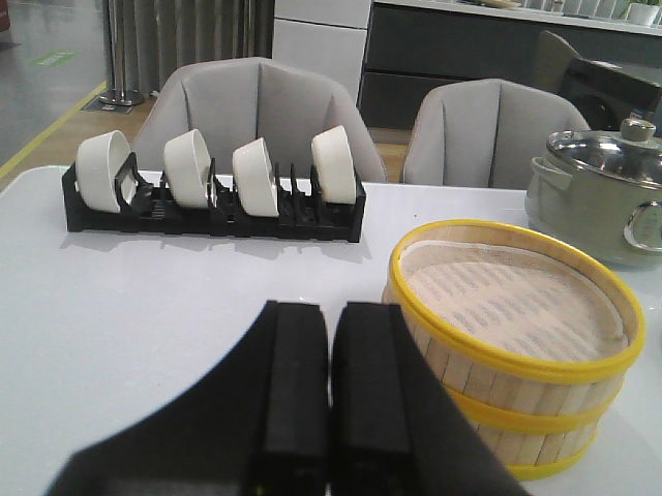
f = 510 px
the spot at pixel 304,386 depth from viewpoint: 8 cm
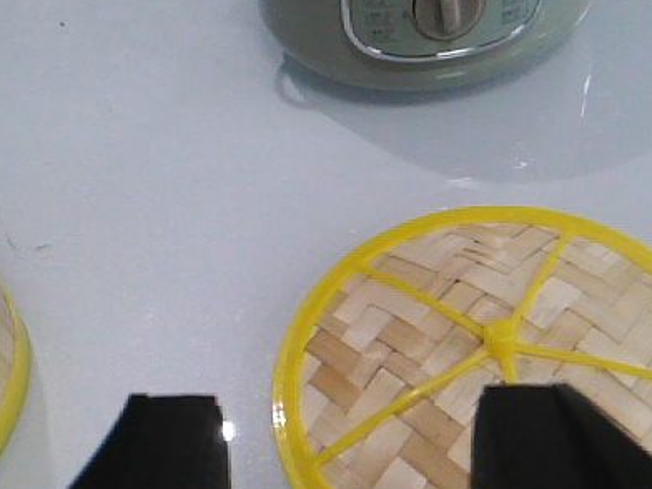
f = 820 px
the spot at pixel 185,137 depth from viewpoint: 57 cm
